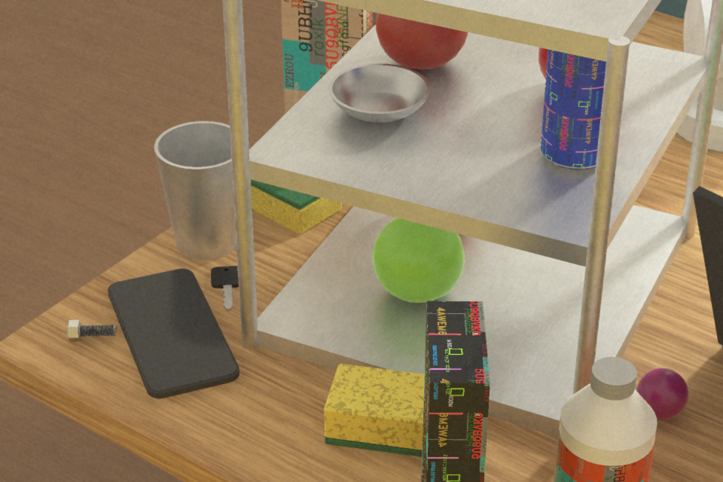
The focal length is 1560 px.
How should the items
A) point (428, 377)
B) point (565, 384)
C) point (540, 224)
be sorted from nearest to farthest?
point (428, 377) < point (540, 224) < point (565, 384)

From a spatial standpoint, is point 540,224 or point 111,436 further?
point 111,436

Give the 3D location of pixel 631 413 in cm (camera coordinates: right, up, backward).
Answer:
(18.1, -11.5, -104.7)

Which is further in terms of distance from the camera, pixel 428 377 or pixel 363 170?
pixel 363 170

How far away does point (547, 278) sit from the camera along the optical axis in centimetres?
133.6

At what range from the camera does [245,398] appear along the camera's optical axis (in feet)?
4.047

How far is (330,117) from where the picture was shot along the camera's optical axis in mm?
1236

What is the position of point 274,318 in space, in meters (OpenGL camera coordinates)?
(-0.072, -0.064, -1.291)

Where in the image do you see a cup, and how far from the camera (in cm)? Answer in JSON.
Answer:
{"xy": [199, 187], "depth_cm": 133.1}

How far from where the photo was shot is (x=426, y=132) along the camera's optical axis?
121.8cm

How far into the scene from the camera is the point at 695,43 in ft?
4.948

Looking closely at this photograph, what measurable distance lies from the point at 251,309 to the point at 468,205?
225 mm

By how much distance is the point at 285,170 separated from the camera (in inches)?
46.20

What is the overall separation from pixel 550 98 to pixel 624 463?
276 millimetres

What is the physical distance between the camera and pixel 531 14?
1.024 metres

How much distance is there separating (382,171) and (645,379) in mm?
259

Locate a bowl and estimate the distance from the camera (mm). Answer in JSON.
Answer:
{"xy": [379, 92], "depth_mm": 1262}

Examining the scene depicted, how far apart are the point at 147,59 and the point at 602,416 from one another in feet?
6.765

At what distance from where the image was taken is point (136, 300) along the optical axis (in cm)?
132.5
